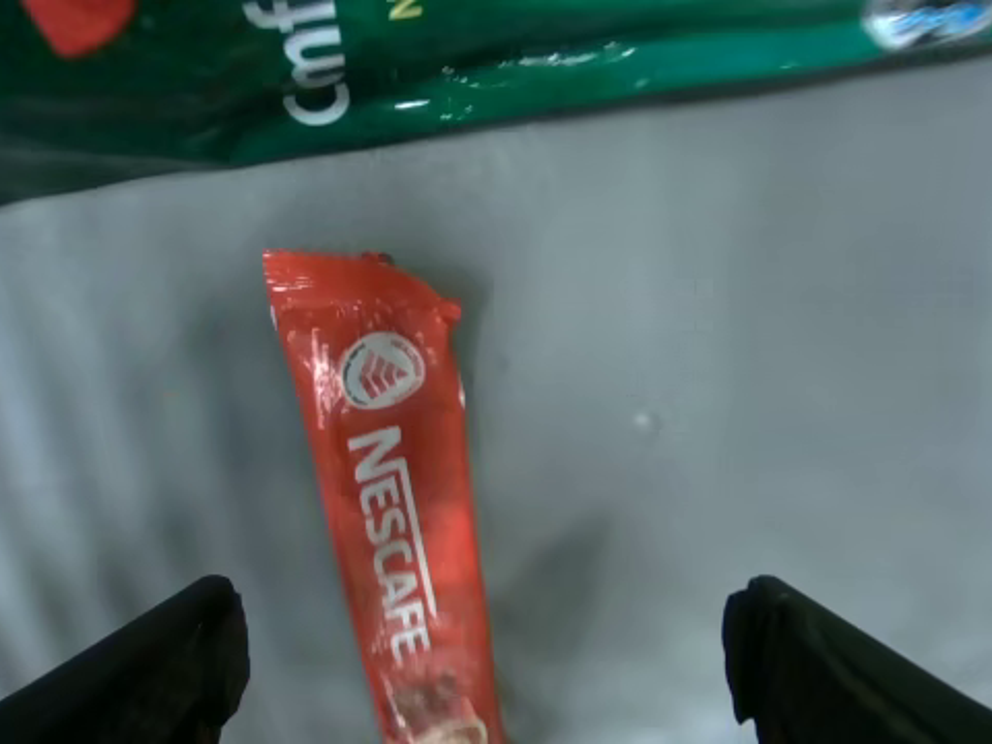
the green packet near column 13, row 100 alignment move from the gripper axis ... Left by 5.9 cm, up by 6.6 cm.
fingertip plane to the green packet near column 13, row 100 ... 1.9 cm.
